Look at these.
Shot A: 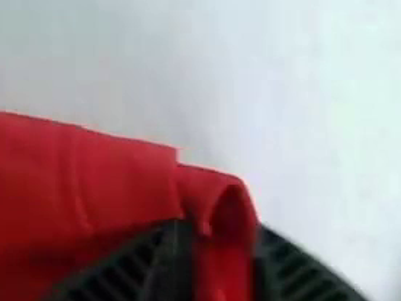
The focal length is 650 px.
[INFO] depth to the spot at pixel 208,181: 0.135 m
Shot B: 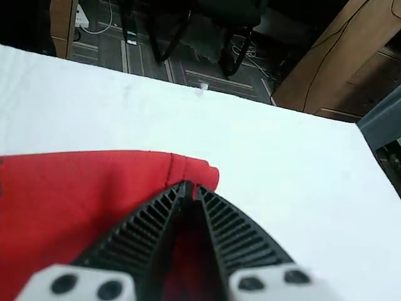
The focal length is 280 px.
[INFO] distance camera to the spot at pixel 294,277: 0.079 m
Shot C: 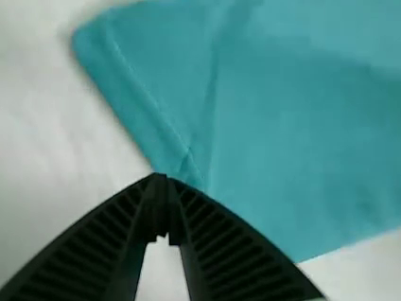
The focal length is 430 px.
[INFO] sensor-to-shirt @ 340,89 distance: 0.191 m
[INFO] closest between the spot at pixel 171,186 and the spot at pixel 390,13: The spot at pixel 171,186
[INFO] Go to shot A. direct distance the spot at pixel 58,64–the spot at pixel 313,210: 0.066 m
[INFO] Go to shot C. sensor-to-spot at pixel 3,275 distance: 0.227 m
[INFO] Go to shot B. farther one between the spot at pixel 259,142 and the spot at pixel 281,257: The spot at pixel 259,142
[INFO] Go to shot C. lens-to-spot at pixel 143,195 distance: 0.119 m
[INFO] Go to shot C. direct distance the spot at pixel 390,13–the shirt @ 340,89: 0.037 m
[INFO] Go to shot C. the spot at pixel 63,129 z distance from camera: 0.185 m
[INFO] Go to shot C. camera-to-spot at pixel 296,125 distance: 0.196 m
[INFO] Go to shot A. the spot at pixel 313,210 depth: 0.152 m
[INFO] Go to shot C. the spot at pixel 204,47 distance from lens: 0.176 m
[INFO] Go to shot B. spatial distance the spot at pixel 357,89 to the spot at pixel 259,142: 1.574 m
